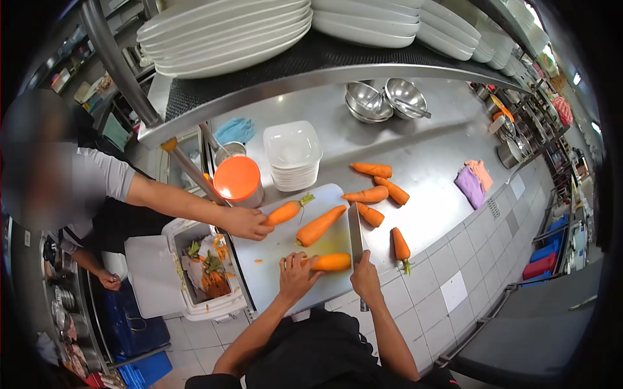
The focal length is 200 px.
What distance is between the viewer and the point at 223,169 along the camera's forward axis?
0.545 metres

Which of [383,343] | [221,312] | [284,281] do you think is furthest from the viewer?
[221,312]

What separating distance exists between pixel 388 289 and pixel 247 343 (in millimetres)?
1286

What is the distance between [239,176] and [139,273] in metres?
0.625

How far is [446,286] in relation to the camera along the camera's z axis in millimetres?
1277

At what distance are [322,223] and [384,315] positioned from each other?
0.309m

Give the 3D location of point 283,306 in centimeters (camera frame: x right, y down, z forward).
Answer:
(-5.8, 27.2, 46.3)

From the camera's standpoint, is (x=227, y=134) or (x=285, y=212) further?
(x=227, y=134)

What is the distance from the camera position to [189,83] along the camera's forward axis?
0.742ft

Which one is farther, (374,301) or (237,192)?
(237,192)

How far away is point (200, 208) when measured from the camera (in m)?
0.474

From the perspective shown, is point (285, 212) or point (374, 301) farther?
point (285, 212)

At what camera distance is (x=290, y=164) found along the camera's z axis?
0.523m

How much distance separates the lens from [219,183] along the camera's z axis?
55.4 cm

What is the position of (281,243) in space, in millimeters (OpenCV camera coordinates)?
(-73, 130, 604)

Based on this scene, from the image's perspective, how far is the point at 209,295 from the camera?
0.859m

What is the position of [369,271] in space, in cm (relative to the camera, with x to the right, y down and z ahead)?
(16.2, 17.6, 46.7)

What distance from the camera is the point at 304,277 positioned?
20.07 inches

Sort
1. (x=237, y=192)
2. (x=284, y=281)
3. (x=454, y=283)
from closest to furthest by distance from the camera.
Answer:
1. (x=284, y=281)
2. (x=237, y=192)
3. (x=454, y=283)

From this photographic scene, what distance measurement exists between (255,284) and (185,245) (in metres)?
0.620

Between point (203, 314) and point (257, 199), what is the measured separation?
1.893 ft

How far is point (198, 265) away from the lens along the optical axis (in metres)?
0.875

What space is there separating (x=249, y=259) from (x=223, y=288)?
44.1 cm
